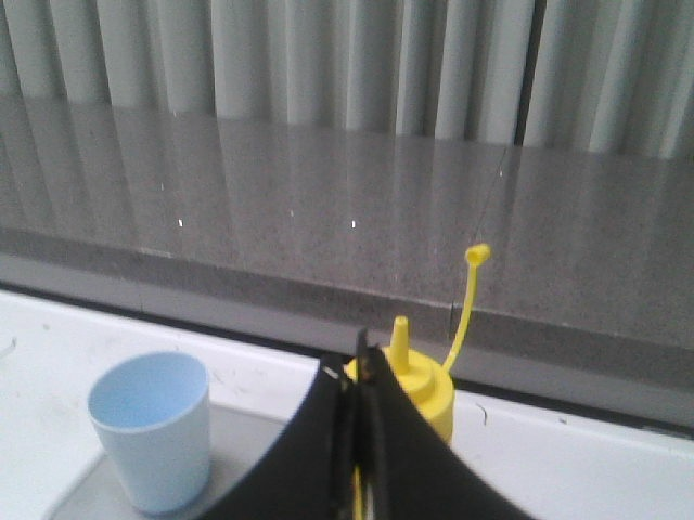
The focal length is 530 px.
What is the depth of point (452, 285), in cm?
52.6
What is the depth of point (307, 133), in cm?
110.1
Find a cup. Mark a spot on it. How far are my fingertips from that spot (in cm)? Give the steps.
Where the fingertips would meet: at (357, 394), depth ~ 11.7 cm
Cup: at (153, 428), depth ~ 30.9 cm
Ahead = object depth - fingertip depth = 30.9 - 11.7 = 19.2 cm
Right of the fingertips ~ -11.2 cm
Down from the fingertips ~ 7.2 cm
Distance = sqrt(ahead**2 + right**2 + down**2) = sqrt(19.2**2 + (-11.2)**2 + 7.2**2) = 23.4 cm
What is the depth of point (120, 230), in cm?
64.5
